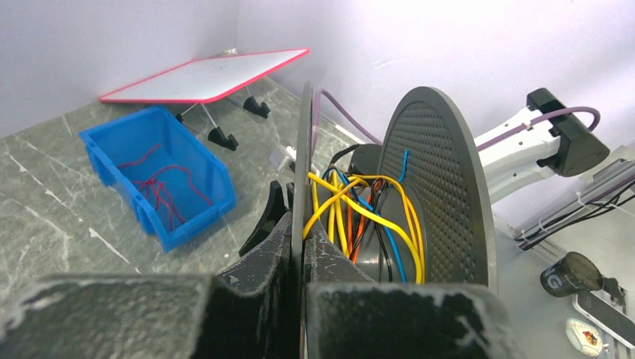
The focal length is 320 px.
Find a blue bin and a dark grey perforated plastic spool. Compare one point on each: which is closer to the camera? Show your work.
Blue bin: pixel (141, 141), depth ≈ 64.3 cm
Dark grey perforated plastic spool: pixel (428, 131), depth ≈ 15.5 cm
Comparison: 15.5 < 64.3
Closer to the camera: dark grey perforated plastic spool
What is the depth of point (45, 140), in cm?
63.5
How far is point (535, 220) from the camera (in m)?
0.79
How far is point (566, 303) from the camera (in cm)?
74.3
